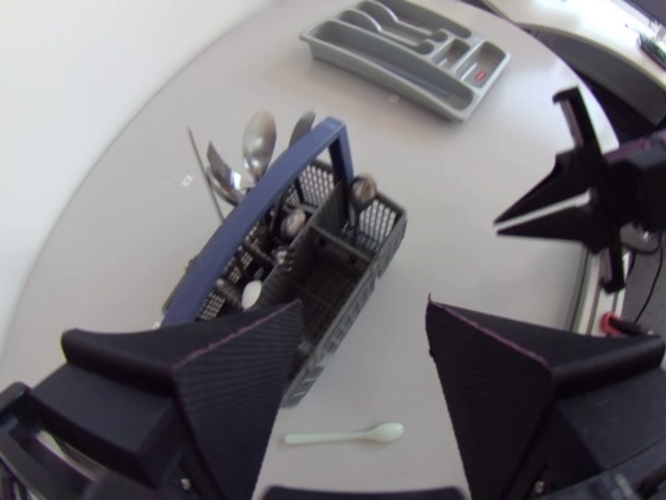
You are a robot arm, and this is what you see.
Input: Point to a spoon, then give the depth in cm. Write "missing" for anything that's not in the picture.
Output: x=344, y=434, 33.1 cm
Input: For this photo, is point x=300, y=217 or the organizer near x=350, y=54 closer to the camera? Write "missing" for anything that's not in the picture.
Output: Depth-wise, of point x=300, y=217 and the organizer near x=350, y=54, the nearer is point x=300, y=217.
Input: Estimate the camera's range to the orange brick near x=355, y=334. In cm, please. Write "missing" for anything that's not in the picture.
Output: missing
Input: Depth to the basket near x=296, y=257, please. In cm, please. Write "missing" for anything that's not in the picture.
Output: Seen from the camera, the basket near x=296, y=257 lies at a depth of 30.7 cm.
